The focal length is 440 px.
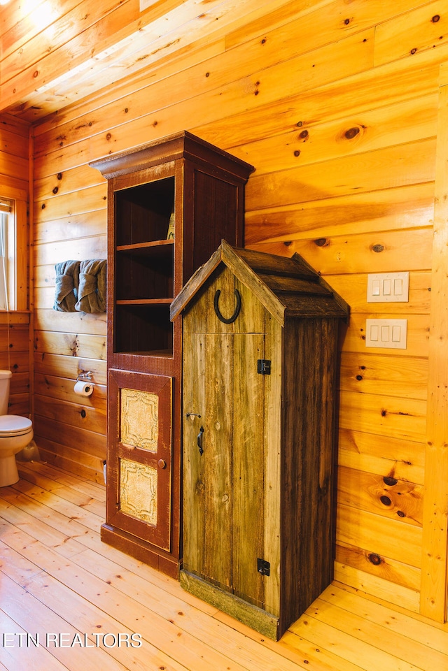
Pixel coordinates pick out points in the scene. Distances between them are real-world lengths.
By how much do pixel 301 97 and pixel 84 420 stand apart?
8.00 ft

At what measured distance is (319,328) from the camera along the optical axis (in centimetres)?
169

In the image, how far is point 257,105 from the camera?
214 centimetres

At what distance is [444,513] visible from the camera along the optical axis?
63.6 inches

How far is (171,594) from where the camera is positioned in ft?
5.88

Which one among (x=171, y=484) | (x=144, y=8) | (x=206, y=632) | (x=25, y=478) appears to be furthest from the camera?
(x=25, y=478)

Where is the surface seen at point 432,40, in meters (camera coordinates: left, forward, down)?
(-0.77, 1.62, -1.09)

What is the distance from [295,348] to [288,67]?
1359mm

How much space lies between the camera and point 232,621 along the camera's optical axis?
1.63m

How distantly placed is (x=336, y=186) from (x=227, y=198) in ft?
1.69

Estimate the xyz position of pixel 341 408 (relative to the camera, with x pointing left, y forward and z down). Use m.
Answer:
(-0.51, 1.90, 0.32)

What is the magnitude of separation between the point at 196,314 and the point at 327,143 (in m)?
0.94

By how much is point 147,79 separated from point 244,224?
123 cm

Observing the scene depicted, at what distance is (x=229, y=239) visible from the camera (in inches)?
83.9

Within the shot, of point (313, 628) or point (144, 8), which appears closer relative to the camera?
point (313, 628)

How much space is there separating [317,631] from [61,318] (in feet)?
8.52

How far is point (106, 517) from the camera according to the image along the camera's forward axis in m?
2.19

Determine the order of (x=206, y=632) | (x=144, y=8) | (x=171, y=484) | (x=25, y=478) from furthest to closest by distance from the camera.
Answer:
(x=25, y=478) → (x=144, y=8) → (x=171, y=484) → (x=206, y=632)

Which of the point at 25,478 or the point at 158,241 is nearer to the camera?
the point at 158,241

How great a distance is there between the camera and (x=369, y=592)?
1795 millimetres

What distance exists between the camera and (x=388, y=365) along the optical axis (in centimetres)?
176

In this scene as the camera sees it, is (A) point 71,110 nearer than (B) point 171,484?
No

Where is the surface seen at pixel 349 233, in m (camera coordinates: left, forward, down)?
(-0.53, 1.84, -0.43)
